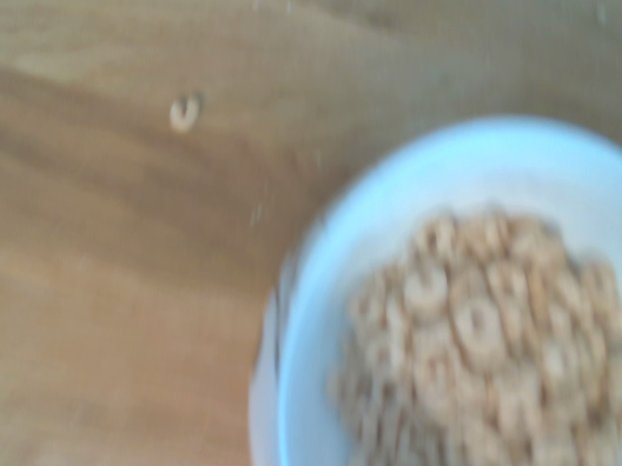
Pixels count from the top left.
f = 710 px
Give me the range from the camera to point (x=225, y=377). Reply in plain English.
=> The z-distance from the camera to point (x=225, y=377) is 8.9 in.
Camera-to-point (x=2, y=7) range? Reply in plain English.
=> Point (x=2, y=7) sits 8.7 in from the camera.
which one closer to camera, point (x=325, y=85) or point (x=99, y=398)? Reply in plain English.
=> Out of point (x=325, y=85) and point (x=99, y=398), closest to the camera is point (x=99, y=398).
how far away is point (x=395, y=364) from the camera in this shot
Reply in plain English.
=> The range from the camera to point (x=395, y=364) is 9.1 in.
Depth reading at point (x=576, y=61)? Reply in plain English.
=> From the viewpoint of this photo, point (x=576, y=61) is 11.2 in away.
